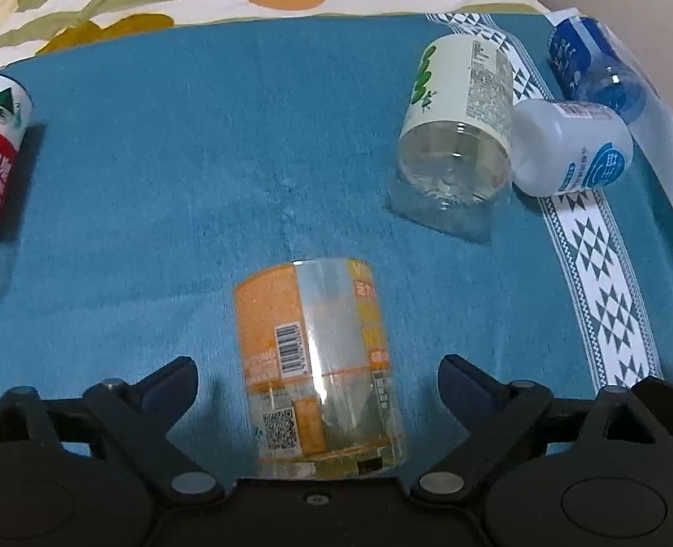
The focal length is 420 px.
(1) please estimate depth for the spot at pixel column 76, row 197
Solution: Depth: 0.203m.
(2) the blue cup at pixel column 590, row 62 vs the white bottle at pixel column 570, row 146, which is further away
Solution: The blue cup, it's more distant.
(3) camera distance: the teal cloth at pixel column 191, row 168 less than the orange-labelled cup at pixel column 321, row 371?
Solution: No.
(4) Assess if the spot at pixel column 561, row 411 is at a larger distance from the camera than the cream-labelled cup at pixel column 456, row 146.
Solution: No.
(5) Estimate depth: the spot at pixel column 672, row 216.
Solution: That's 0.256m.
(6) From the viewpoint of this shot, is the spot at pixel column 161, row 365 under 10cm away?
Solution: No.
